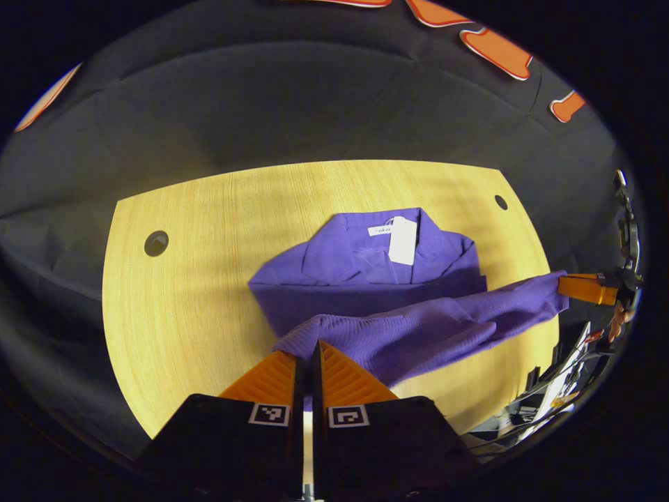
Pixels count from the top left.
Q: Give the pixel coordinates of a white tag. If it isn't there, say 'unknown'.
A: (403, 241)
Q: What depth would a depth sensor at the camera report for the light wooden table at (192, 279)? Answer in a sentence. If it isn't there, say 'unknown'.
A: The light wooden table at (192, 279) appears at a camera distance of 32.7 cm.
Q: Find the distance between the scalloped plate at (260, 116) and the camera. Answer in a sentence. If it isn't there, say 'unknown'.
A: unknown
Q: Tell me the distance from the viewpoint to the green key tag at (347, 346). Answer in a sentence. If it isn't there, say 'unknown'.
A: unknown
Q: What is the distance between the camera and point (233, 211)? Answer in a sentence.
A: The camera is separated from point (233, 211) by 39.7 cm.
Q: Guess how far the purple knit garment at (377, 279) is from the lens. Answer in a sentence. If it isn't there, say 'unknown'.
A: Relative to the camera, the purple knit garment at (377, 279) sits at a depth of 37.7 cm.
